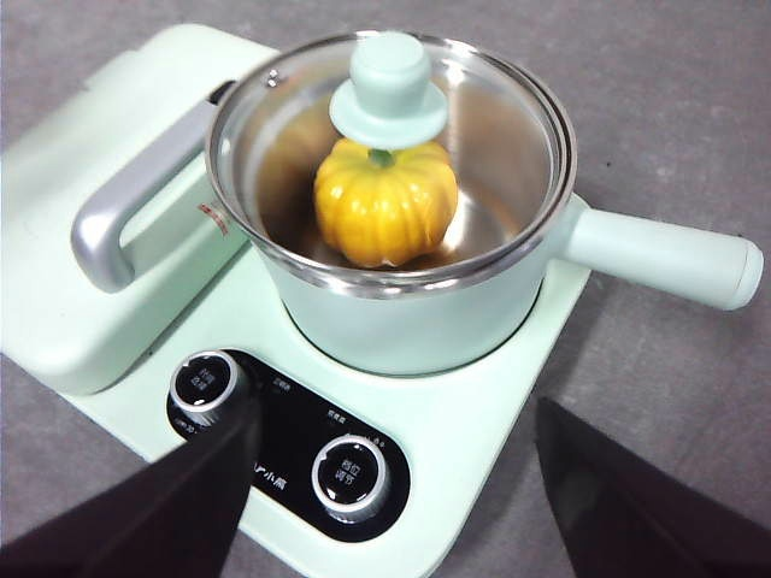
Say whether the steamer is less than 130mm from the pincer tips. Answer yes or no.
Yes

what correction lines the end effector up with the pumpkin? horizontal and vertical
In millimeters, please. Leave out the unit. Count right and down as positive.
-5, -8

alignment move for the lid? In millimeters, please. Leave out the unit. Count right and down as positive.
-3, -69

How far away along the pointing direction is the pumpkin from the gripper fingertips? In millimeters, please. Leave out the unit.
169

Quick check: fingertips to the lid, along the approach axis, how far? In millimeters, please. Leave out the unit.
115

